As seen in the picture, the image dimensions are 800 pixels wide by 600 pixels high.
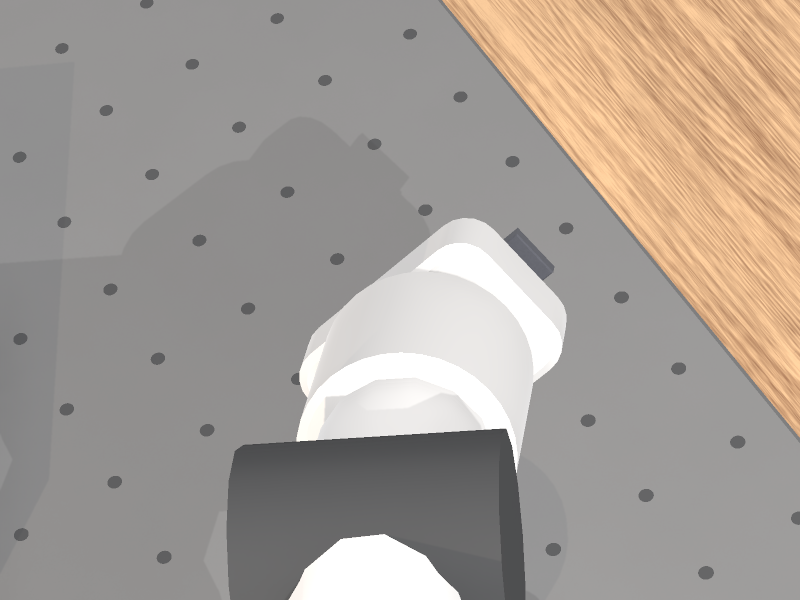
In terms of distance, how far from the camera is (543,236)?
1.422 m

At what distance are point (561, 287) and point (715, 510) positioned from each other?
0.120 meters

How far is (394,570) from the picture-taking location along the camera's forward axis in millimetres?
1044

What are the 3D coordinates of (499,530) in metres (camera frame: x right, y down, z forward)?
(0.029, 0.067, 1.052)

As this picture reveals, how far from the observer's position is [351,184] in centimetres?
145.0

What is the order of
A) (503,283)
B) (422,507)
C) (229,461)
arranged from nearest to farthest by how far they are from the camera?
(422,507) < (503,283) < (229,461)

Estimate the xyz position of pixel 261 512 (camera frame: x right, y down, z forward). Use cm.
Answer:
(-4.1, 6.2, 106.4)

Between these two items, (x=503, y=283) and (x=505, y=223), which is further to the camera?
(x=505, y=223)

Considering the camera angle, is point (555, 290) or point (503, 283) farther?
point (555, 290)

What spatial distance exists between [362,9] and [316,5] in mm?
20

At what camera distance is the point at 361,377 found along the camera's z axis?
45.14 inches

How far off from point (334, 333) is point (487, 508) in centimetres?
15.6

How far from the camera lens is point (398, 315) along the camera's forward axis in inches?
46.19

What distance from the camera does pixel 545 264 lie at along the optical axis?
123.4 cm

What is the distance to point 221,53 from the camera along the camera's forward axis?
1.499 meters

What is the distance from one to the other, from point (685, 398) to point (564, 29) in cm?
95.2

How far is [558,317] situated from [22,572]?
261mm

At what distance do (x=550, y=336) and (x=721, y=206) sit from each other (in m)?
1.002

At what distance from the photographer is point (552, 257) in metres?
1.416

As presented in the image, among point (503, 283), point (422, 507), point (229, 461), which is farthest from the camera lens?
point (229, 461)

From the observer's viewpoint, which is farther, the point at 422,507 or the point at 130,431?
the point at 130,431

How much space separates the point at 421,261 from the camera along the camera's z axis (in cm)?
121.3

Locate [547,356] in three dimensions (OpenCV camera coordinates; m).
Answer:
(0.049, 0.019, 1.216)
